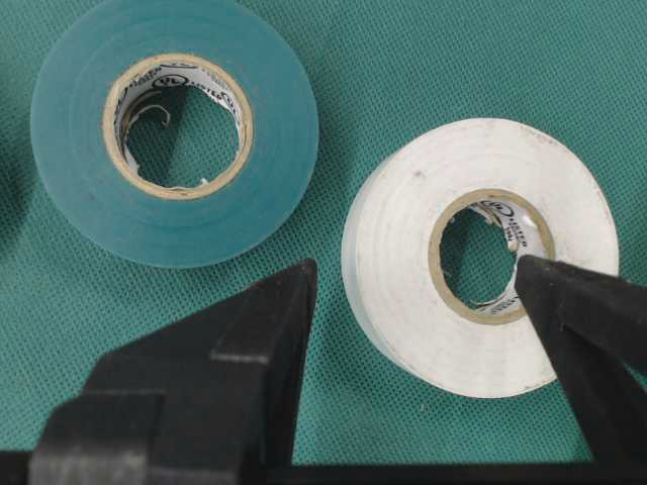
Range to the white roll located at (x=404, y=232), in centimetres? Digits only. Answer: 17.3
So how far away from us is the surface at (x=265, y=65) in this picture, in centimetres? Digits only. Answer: 17.0
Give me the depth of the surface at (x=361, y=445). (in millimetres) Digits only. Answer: 188
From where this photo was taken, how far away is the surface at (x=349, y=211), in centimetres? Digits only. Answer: 19.0
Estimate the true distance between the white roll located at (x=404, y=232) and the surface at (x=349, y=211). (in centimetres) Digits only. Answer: 2.3
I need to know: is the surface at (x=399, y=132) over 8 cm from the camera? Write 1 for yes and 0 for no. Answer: 1
